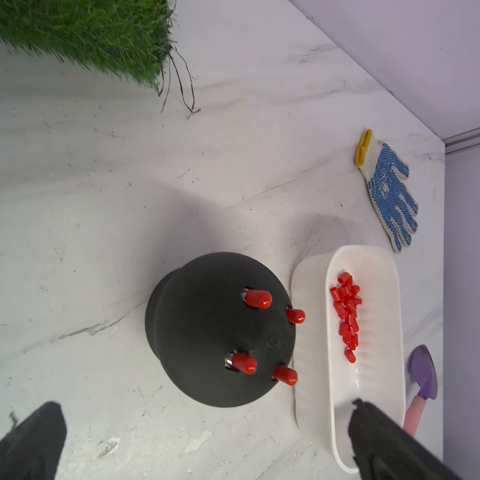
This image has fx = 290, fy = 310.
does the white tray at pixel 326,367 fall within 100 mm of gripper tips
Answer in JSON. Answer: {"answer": false}
